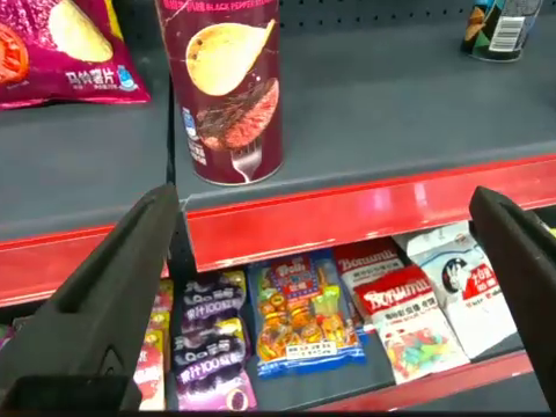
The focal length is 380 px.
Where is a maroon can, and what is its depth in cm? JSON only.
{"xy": [220, 33], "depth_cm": 18.8}
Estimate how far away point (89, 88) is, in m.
0.33
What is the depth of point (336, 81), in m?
0.37
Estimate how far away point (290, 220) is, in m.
0.25
